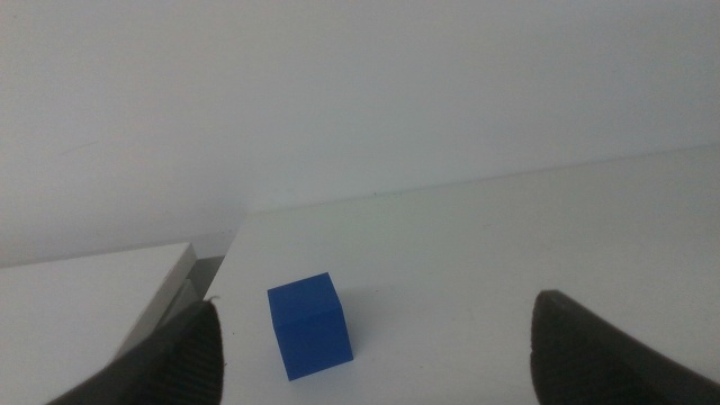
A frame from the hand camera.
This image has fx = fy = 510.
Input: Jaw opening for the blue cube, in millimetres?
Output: 49 millimeters
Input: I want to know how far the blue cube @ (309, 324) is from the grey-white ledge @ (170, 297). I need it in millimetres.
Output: 260 millimeters
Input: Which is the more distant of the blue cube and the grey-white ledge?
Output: The grey-white ledge
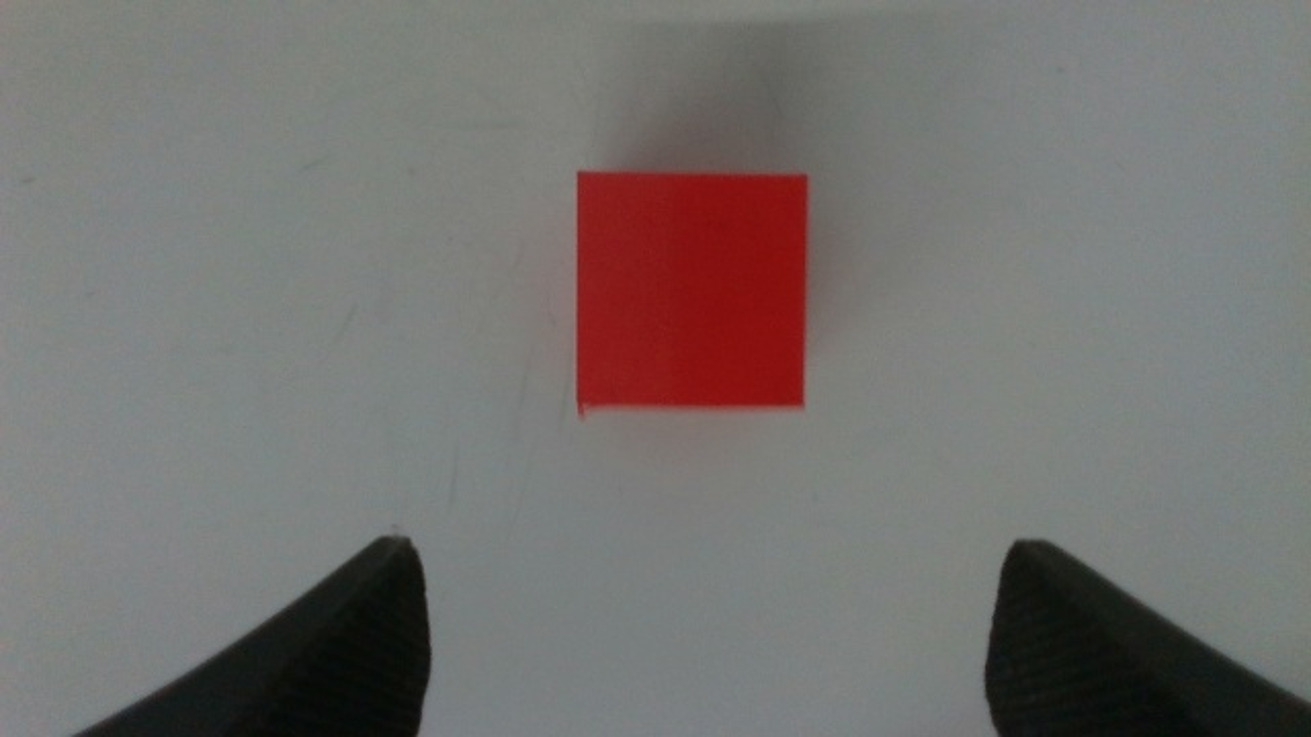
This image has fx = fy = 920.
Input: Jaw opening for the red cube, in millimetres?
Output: 47 millimeters
